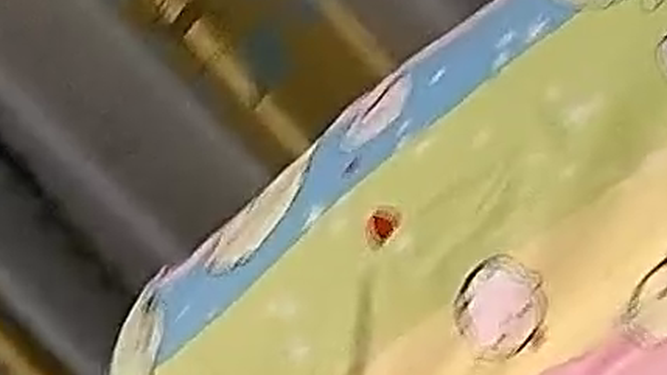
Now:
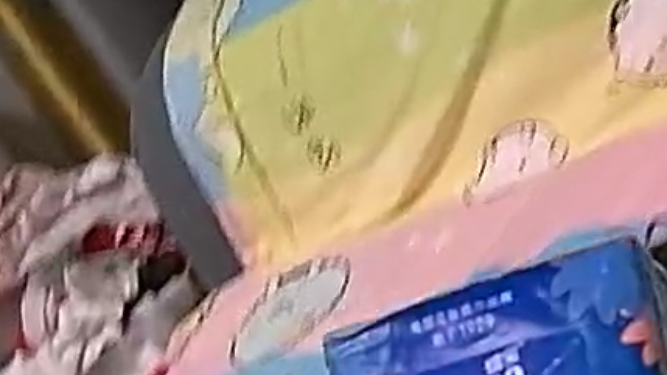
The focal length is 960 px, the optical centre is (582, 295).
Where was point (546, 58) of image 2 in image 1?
[412, 350]
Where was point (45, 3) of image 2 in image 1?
[17, 320]
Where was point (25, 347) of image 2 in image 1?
out of view
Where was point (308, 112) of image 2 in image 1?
out of view
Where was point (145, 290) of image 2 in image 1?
out of view
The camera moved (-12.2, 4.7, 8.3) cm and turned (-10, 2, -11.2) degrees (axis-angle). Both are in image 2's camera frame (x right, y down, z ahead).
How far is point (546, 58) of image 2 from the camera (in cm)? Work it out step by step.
Match in image 1: (412, 350)
Lens distortion: small
With the camera's turn undone = (412, 350) rotated by (10, -2, 11.2) degrees = (385, 145)
Disparity in x = 385 - 546 = -161 px
Pixels from centre = 385 - 582 = -197 px
Depth = (focal length * move right - pixels from centre * move ahead) / disparity = (960 * (-12.2) - (-197) * 8.3) / (-161) = (-11712 - (-1635.1)) / (-161) = -10076.9 / (-161) = 62.6 cm
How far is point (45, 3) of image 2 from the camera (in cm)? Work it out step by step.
Match in image 1: (17, 320)
Lens distortion: too large to triangulate
Depth ≈ 104.7 cm
